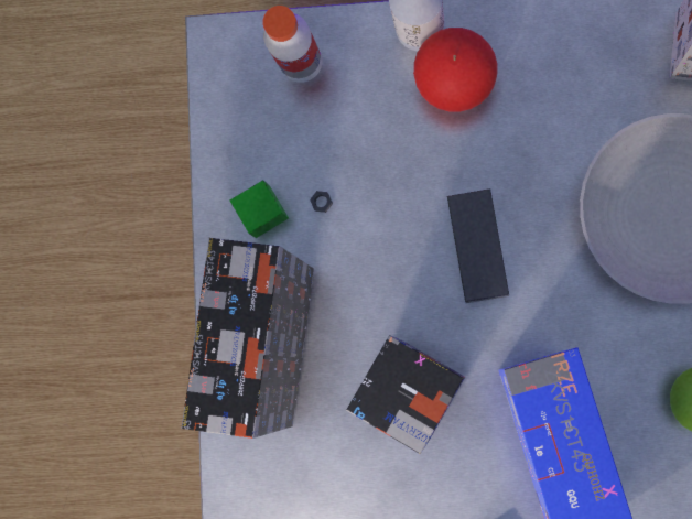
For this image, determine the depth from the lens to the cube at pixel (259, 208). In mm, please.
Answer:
It's 1104 millimeters away.
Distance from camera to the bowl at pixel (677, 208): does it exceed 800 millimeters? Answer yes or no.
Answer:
yes
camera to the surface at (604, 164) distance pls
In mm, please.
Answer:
Its depth is about 1079 millimeters.
